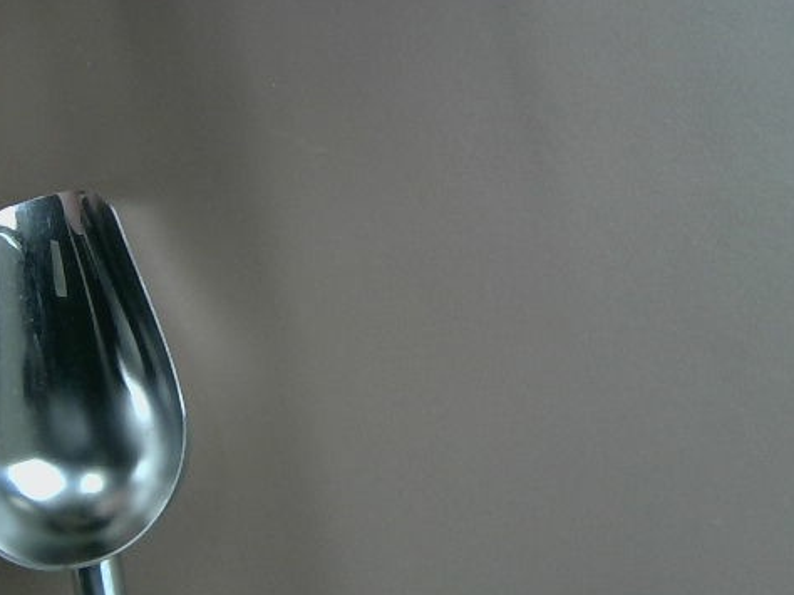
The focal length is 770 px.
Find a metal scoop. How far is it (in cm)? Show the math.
Position in the image: (62, 391)
Endpoints: (65, 193), (65, 567)
Size in pixels = 567 - 193 = 374 px
Physical size ≈ 14.9 cm
Depth = focal length · physical size / size in pixels = 770 · 14.9 / 374 = 30.7 cm
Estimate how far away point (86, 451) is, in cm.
31.4
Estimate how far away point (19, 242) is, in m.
0.319
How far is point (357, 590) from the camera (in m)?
0.337
